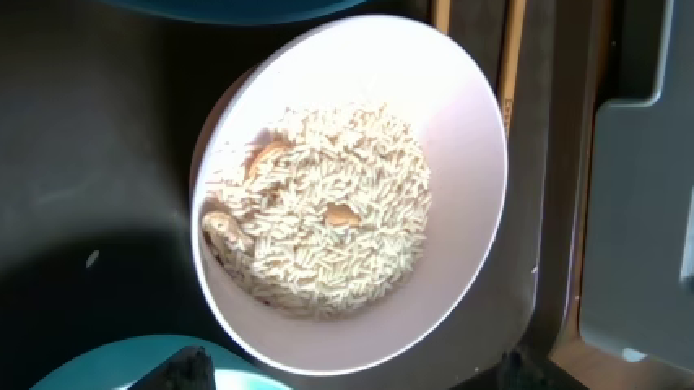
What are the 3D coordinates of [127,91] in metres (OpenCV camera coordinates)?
(-0.070, -0.033, 0.169)

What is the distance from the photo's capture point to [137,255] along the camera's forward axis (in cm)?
18.3

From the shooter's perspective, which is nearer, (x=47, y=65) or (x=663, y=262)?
(x=47, y=65)

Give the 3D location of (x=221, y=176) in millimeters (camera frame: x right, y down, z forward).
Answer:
(-42, -6, 180)

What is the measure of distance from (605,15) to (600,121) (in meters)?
0.06

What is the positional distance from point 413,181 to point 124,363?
4.78 inches

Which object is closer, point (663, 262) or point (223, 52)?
point (223, 52)

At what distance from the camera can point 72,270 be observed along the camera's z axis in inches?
6.80

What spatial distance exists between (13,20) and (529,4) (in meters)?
0.21

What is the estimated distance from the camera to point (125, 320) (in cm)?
18.6

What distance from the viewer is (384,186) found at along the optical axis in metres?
0.21

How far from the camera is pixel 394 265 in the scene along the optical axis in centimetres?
21.2

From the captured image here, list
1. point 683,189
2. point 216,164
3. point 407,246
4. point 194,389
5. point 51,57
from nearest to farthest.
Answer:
point 194,389, point 51,57, point 216,164, point 407,246, point 683,189

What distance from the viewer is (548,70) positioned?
0.27 m

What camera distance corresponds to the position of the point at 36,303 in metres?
0.17

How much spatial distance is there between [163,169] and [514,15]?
168mm

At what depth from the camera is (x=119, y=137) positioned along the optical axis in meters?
0.17
